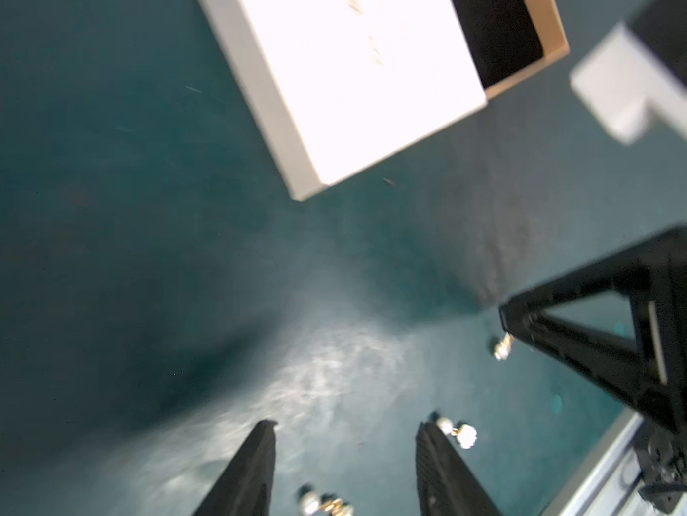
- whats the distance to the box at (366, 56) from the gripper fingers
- About 4.9 in
